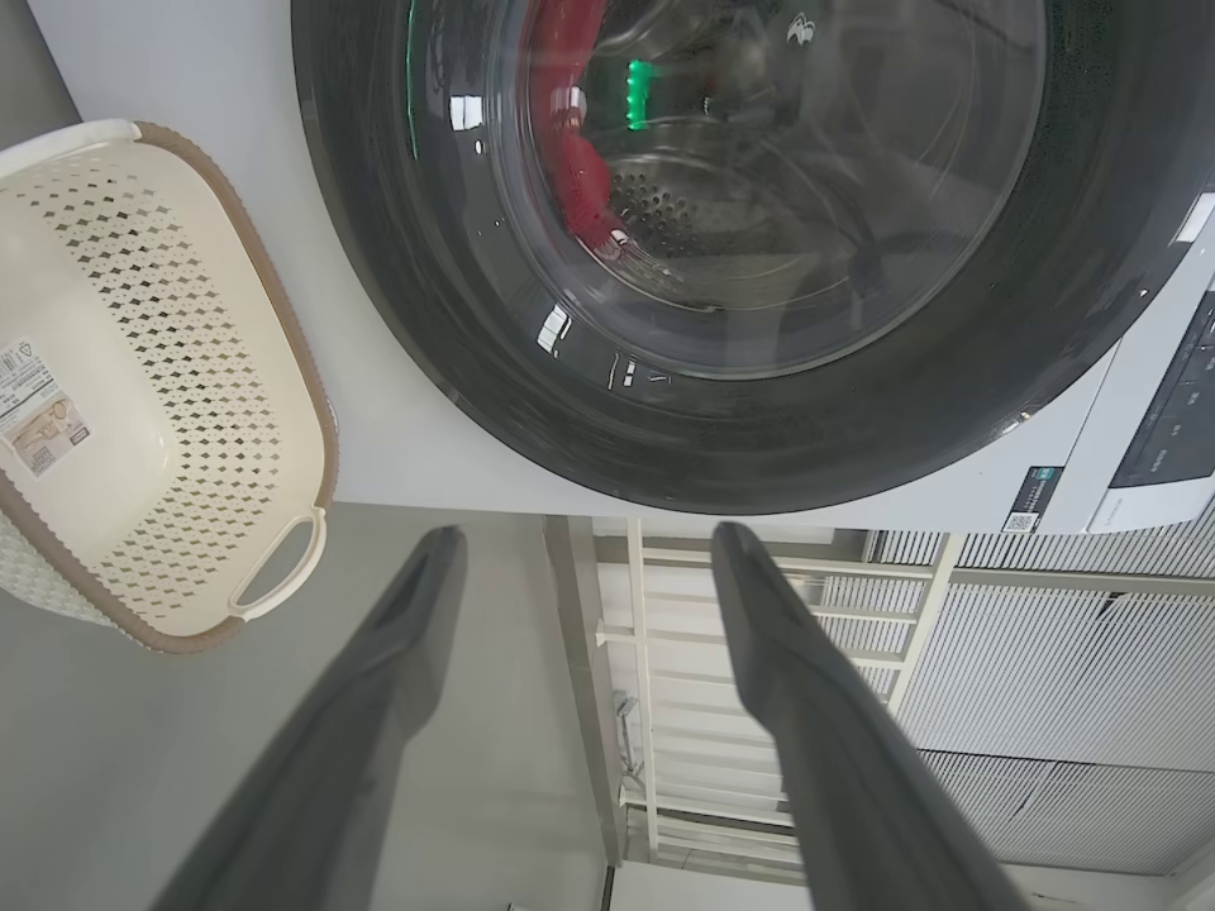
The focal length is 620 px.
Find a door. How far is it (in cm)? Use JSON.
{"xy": [409, 318], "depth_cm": 41.2}
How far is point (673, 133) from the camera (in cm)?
44.7
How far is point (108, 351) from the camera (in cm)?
46.8
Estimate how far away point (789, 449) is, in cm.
43.3
